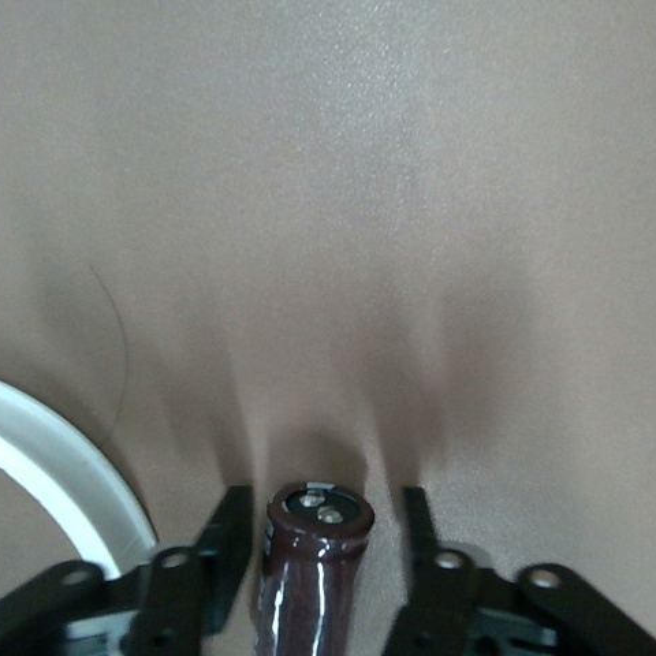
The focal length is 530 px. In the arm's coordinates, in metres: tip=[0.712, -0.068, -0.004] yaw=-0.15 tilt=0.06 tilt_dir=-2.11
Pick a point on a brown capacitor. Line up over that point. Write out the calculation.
Brown capacitor: pixel (312, 561)
Going straight down, the gripper lands at: (325, 534)
Offset right in the picture ≈ -0.001 m
Offset up in the picture ≈ 0.010 m, ignoring height (the point only appears below the landing spot because of the viewpoint)
Picture right, in the arm's axes = (cos(yaw), sin(yaw)) = (cos(-0.15), sin(-0.15)) = (0.989, -0.149)
Picture up, in the arm's axes = (-sin(yaw), cos(yaw)) = (0.149, 0.989)
Move = offset right · picture right + offset up · picture up = -0.001 · (0.989, -0.149) + 0.010 · (0.149, 0.989) = (0.001, 0.010) m
New position = tip + move = (0.712, -0.068) + (0.001, 0.010) = (0.713, -0.058) m
Length of the move = √(0.001² + 0.010²) = 0.010 m
Already lined up (within 0.02 m)? 0.010 < 0.02, so yes
